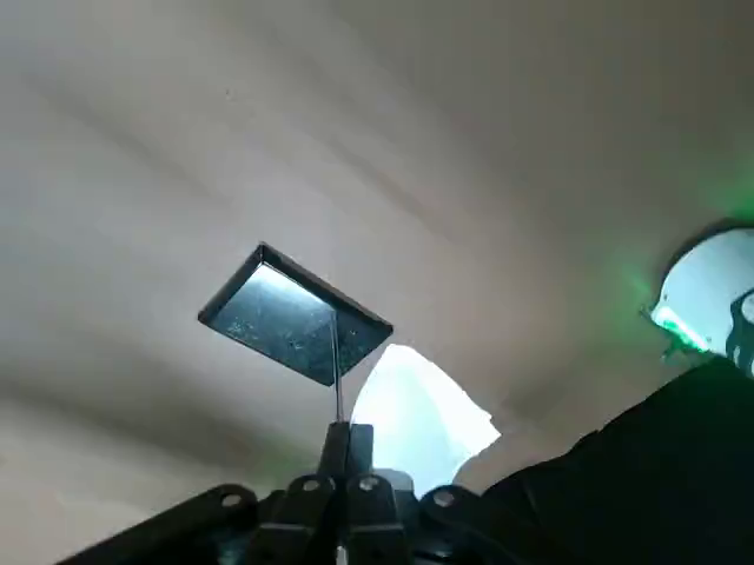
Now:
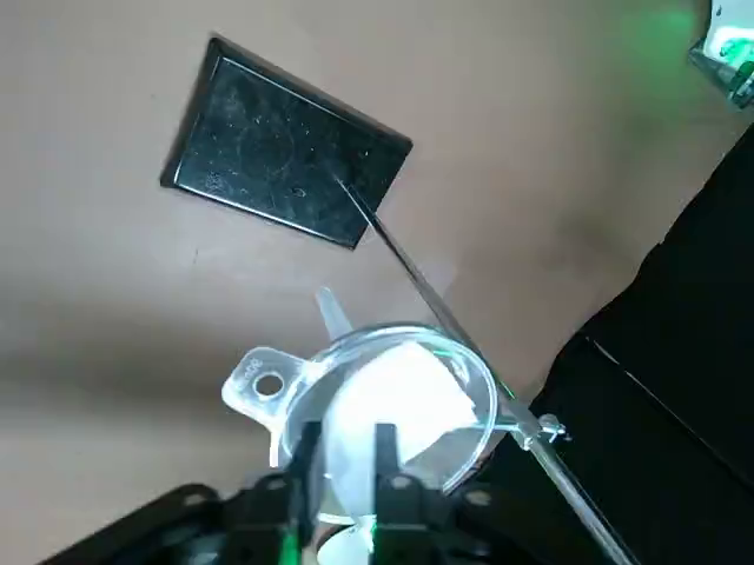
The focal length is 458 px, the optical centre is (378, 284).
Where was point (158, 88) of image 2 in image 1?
[214, 265]
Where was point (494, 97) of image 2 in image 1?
[468, 311]
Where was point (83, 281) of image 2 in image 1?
[123, 362]
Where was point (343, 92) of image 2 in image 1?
[348, 289]
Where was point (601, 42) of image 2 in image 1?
[566, 293]
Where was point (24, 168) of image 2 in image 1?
[108, 292]
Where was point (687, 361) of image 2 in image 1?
[586, 540]
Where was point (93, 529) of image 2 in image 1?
[70, 517]
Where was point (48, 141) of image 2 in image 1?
[130, 281]
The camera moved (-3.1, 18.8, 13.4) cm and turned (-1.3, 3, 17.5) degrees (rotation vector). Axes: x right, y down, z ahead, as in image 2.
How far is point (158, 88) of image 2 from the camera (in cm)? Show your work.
In image 1: (214, 265)
Lens distortion: small
With the camera's turn undone = (214, 265) rotated by (1.3, -3, -17.5) degrees = (187, 309)
Disparity in y = 309 − 88 = 221 px
Pixels from centre = 309 − 284 = 25 px
Depth = (focal length × move down − pixels from centre × move ahead) / disparity = (458 × 18.8 − 25 × 13.4) / 221 = (8610.4 − 335) / 221 = 8275.4 / 221 = 37.4 cm
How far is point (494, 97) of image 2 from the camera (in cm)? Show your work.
In image 1: (468, 311)
Lens distortion: small
With the camera's turn undone = (468, 311) rotated by (1.3, -3, -17.5) degrees = (446, 276)
Disparity in y = 276 − 97 = 179 px
Pixels from centre = 276 − 284 = -8 px
Depth = (focal length × move down − pixels from centre × move ahead) / disparity = (458 × 18.8 − (-8) × 13.4) / 179 = (8610.4 − (-107.2)) / 179 = 8717.6 / 179 = 48.7 cm
